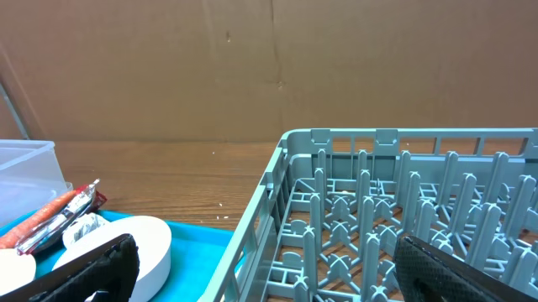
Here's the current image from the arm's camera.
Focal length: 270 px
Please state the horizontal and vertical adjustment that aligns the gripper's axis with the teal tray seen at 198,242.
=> 3.6 inches to the left, 7.5 inches down
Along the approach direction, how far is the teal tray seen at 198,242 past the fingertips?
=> 8.0 inches
